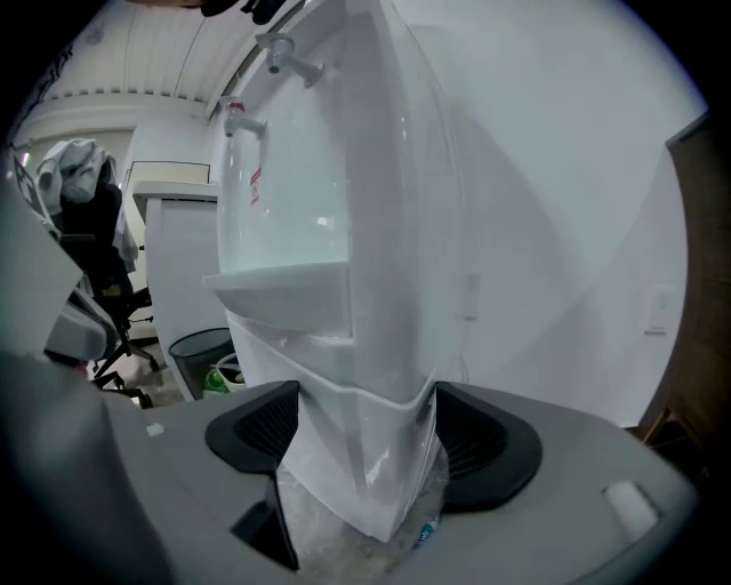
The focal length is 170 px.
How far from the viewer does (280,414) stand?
2.55 inches

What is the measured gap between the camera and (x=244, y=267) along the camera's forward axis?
7.53 inches

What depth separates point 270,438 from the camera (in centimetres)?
5.6

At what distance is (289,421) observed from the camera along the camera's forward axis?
0.072m

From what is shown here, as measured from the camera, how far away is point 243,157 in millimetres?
175

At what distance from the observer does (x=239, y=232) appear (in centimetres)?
19.5

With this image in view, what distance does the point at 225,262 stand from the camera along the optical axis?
206mm

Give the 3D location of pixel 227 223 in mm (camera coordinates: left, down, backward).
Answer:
(196, -101, -196)

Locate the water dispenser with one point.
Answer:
(343, 229)

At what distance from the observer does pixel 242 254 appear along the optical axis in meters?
0.192
